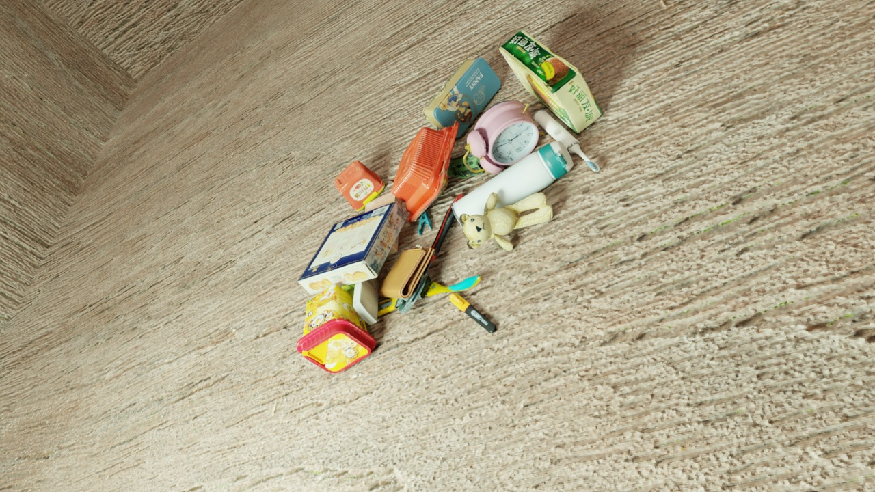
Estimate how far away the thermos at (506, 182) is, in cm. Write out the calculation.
Edge pixels: (459, 219), (568, 150)
True size across the view ~ 23.0 cm
Size in the image = sqrt((568 - 459)**2 + (219 - 150)**2) = 129 px
Focal length ~ 630 px
Depth = focal length * true size / size in the image = 630 * 23.0 / 129 = 112.3 cm
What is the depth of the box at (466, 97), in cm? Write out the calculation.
Edge pixels: (489, 65), (436, 128)
True size across the view ~ 17.8 cm
Size in the image = sqrt((489 - 436)**2 + (128 - 65)**2) = 82 px
Depth = focal length * true size / size in the image = 630 * 17.8 / 82 = 136.8 cm
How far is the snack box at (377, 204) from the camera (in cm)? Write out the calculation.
Edge pixels: (366, 203), (396, 252)
True size across the view ~ 11.9 cm
Size in the image = sqrt((396 - 366)**2 + (252 - 203)**2) = 57 px
Depth = focal length * true size / size in the image = 630 * 11.9 / 57 = 131.5 cm
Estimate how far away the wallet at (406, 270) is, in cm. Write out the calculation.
Edge pixels: (420, 248), (391, 298)
True size across the view ~ 10.6 cm
Size in the image = sqrt((420 - 391)**2 + (298 - 248)**2) = 58 px
Depth = focal length * true size / size in the image = 630 * 10.6 / 58 = 115.1 cm
